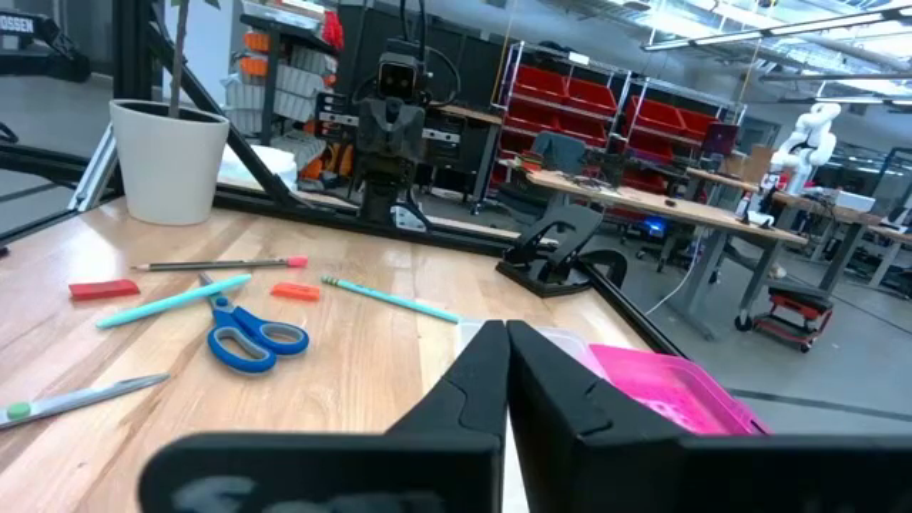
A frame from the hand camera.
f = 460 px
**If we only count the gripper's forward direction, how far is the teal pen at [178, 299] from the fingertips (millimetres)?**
approximately 284mm

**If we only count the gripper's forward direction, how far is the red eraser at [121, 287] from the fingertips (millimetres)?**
approximately 288mm

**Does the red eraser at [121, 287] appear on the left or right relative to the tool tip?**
left

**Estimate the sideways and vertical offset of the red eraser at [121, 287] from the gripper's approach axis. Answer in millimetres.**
left: 321mm and down: 116mm

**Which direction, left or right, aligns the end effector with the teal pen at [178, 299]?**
left

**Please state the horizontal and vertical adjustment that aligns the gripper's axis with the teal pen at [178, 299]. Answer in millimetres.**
left: 268mm and down: 127mm

